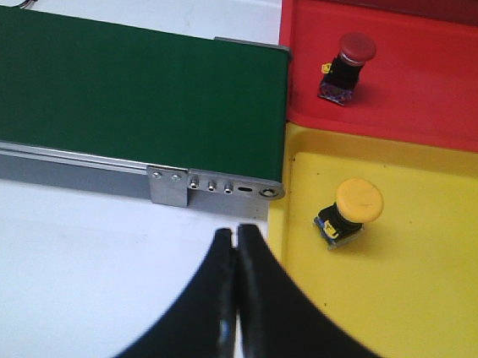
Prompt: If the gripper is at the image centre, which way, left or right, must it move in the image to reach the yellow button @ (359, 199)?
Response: Right.

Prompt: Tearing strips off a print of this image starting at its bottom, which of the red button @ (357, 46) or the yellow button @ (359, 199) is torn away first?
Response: The yellow button.

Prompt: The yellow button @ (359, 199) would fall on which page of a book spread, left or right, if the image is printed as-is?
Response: Right.

